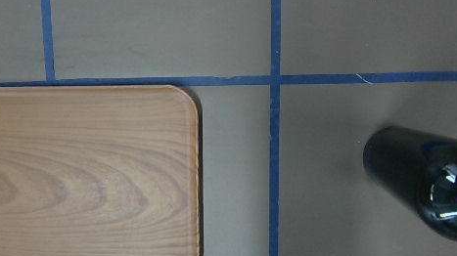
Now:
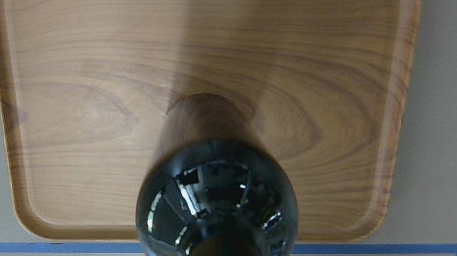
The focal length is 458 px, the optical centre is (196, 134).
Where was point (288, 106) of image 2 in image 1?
[122, 181]
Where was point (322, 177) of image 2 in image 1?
[153, 234]
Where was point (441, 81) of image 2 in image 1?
[229, 162]
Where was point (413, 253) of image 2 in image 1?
out of view
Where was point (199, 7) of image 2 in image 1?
[56, 114]
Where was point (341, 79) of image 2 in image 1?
[156, 161]
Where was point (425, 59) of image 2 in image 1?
[214, 146]
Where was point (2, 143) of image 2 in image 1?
out of view
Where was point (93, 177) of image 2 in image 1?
out of view
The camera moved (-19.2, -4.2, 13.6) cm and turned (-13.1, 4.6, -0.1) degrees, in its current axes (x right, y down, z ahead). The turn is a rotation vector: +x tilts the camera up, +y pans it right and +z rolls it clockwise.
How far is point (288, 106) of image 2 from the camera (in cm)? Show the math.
In image 1: (122, 181)
Lens distortion: small
With the camera's turn undone = (122, 181) rotated by (13.1, -4.6, 0.1) degrees = (83, 75)
Disparity in x = 83 − 288 = -205 px
Pixels from centre = 83 − 196 = -113 px
Depth = (focal length × move right − pixels from centre × move ahead) / disparity = (458 × (-19.2) − (-113) × 13.6) / (-205) = (-8793.6 − (-1536.8)) / (-205) = -7256.8 / (-205) = 35.4 cm
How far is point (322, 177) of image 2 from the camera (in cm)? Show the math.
In image 1: (153, 234)
Lens distortion: small
With the camera's turn undone = (153, 234) rotated by (13.1, -4.6, 0.1) degrees = (117, 128)
Disparity in x = 117 − 322 = -205 px
Pixels from centre = 117 − 196 = -79 px
Depth = (focal length × move right − pixels from centre × move ahead) / disparity = (458 × (-19.2) − (-79) × 13.6) / (-205) = (-8793.6 − (-1074.4)) / (-205) = -7719.2 / (-205) = 37.7 cm
